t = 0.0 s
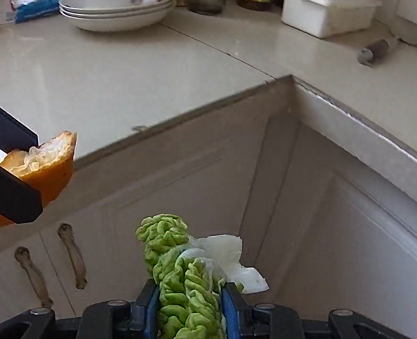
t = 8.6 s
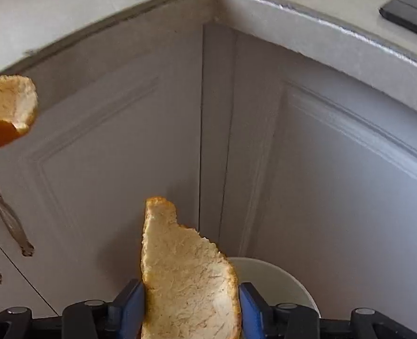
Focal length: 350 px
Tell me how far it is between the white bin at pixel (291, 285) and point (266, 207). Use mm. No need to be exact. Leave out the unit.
164
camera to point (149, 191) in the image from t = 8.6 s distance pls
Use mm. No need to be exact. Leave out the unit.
584
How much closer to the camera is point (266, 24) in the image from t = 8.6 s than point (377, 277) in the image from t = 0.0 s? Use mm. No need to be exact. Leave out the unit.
139
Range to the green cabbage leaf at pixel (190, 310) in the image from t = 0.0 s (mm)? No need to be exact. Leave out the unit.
115
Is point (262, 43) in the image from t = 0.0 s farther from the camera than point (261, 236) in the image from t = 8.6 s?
No.
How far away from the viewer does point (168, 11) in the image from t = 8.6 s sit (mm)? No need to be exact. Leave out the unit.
328
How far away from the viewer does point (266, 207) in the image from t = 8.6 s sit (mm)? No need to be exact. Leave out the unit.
619
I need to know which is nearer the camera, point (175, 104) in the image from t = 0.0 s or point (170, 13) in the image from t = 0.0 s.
point (175, 104) in the image from t = 0.0 s
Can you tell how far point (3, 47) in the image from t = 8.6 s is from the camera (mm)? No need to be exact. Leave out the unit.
246
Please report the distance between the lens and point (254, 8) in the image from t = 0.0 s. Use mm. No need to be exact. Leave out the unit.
627
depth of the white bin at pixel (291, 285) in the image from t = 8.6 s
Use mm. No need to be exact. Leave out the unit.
493
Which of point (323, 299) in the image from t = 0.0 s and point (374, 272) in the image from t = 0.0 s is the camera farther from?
point (323, 299) in the image from t = 0.0 s
